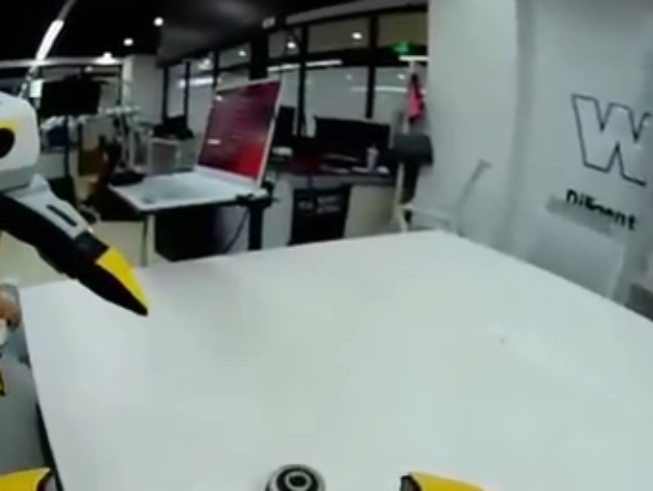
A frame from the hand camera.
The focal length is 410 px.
How far back from pixel (29, 291) is pixel (314, 230) along the optical axis? -> 1.981 m
depth from camera for pixel (247, 172) -> 0.798 m
depth from camera for pixel (560, 417) -> 0.402 m
I want to know how far pixel (489, 344) is from the camera. -> 0.561 m
Need to know the nearer one: pixel (18, 172) or pixel (367, 52). -> Pixel (18, 172)
How long would a straight line from pixel (367, 52) to pixel (18, 172) be? -> 3.769 m
